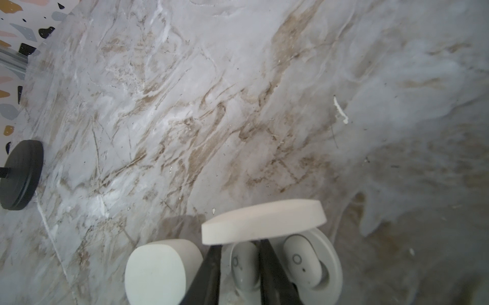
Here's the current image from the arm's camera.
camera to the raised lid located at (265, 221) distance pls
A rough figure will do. 0.07m
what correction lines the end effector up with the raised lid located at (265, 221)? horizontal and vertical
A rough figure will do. 0.01m to the right / 0.03m up
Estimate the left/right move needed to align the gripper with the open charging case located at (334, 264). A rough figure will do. 0.05m to the right
